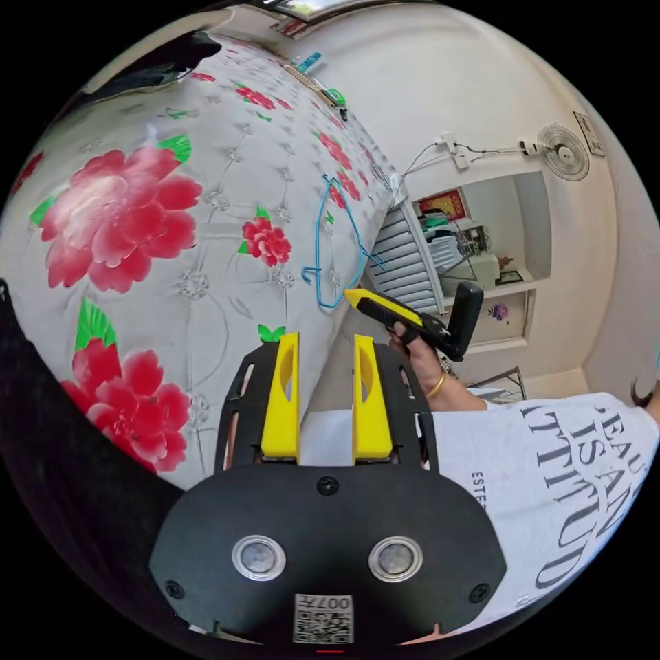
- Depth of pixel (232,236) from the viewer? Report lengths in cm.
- About 24.8 cm.
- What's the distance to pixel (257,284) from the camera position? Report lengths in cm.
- About 27.4 cm.
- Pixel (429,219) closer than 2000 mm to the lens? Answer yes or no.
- No.
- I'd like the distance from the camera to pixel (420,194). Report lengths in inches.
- About 58.6 in.
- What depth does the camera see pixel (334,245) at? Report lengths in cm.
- About 45.9 cm.
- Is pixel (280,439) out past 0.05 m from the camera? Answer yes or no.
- Yes.
